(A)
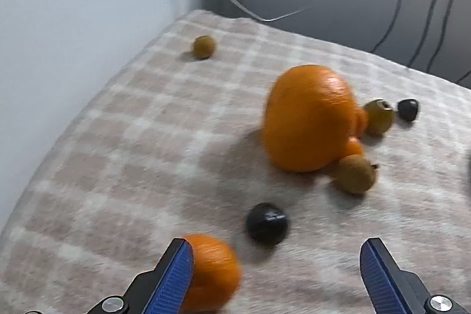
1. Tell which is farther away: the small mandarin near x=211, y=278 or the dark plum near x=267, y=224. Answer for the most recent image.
I think the dark plum.
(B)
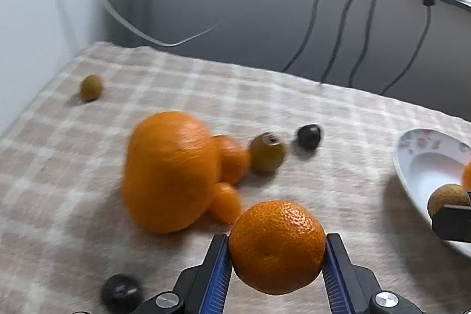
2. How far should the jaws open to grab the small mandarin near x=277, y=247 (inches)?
Something like 1.4 inches.
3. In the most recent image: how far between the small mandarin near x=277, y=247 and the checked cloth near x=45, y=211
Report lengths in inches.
About 6.7 inches apart.
